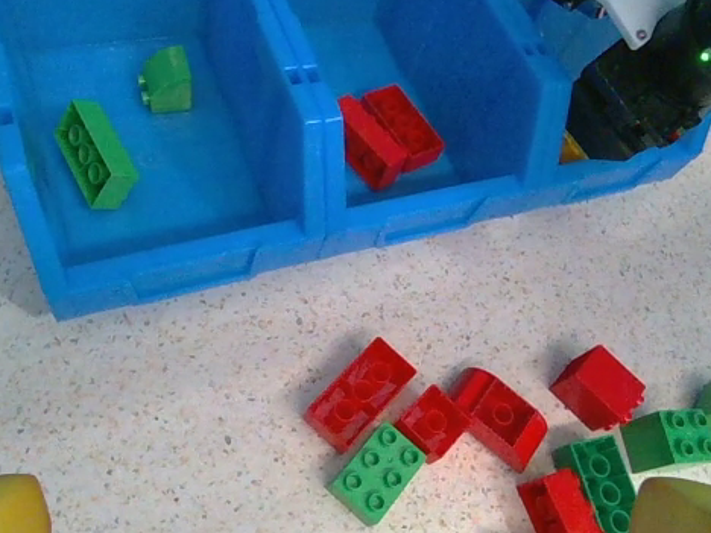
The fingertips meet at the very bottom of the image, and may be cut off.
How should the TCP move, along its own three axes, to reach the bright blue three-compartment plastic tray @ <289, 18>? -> 2.9 cm to the left, 5.9 cm up, 29.7 cm forward.
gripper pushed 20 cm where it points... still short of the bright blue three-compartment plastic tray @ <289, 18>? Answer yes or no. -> Yes.
